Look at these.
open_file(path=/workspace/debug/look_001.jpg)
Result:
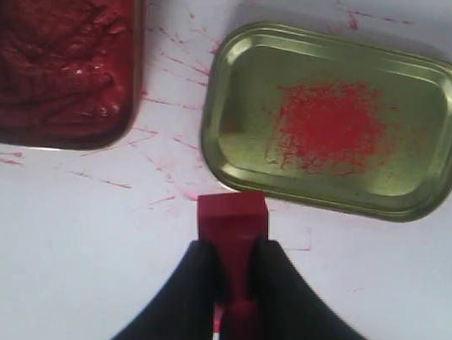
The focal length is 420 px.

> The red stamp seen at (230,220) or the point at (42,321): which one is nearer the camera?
The red stamp seen at (230,220).
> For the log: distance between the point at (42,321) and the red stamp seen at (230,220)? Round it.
19 cm.
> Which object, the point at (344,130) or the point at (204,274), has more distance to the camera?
The point at (344,130).
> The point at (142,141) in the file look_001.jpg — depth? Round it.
22 cm.
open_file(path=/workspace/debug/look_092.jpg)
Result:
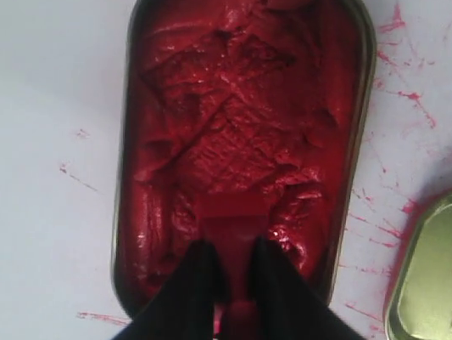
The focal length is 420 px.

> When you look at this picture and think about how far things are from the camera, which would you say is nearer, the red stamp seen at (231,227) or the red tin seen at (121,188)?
The red stamp.
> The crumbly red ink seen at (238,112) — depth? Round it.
16 cm.
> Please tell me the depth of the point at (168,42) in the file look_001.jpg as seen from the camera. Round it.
20 cm.
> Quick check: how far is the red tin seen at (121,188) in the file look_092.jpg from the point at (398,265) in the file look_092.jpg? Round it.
12 cm.
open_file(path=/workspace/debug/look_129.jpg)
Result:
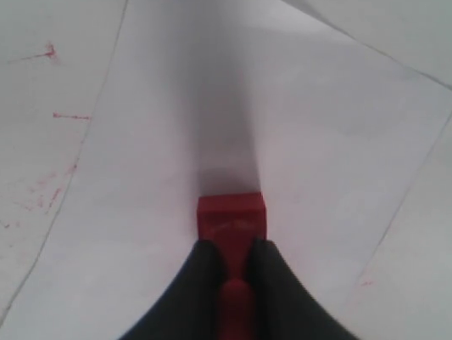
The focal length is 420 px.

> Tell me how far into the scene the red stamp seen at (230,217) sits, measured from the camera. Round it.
12 cm.
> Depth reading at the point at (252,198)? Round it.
13 cm.
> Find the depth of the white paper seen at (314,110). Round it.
13 cm.
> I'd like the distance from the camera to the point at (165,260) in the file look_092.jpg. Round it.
17 cm.
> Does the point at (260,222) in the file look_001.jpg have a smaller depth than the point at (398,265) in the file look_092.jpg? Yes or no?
Yes.
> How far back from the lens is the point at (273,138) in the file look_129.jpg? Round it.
13 cm.
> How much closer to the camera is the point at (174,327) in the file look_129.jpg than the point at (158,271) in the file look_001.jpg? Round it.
16 cm.
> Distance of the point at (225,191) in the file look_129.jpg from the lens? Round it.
13 cm.
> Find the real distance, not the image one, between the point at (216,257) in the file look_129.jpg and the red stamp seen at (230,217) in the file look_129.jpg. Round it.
2 cm.
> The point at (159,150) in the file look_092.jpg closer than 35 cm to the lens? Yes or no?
Yes.
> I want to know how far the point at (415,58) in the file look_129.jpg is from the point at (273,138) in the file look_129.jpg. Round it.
5 cm.
